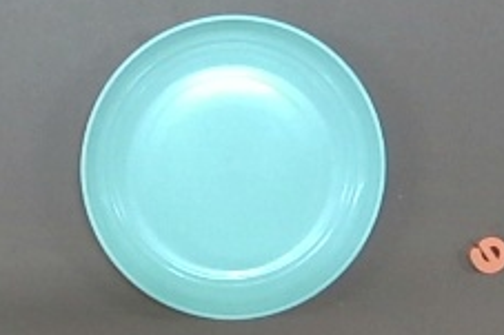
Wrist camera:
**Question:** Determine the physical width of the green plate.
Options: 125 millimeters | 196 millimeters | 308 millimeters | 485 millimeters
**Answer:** 196 millimeters

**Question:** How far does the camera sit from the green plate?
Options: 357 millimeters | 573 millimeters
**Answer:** 573 millimeters

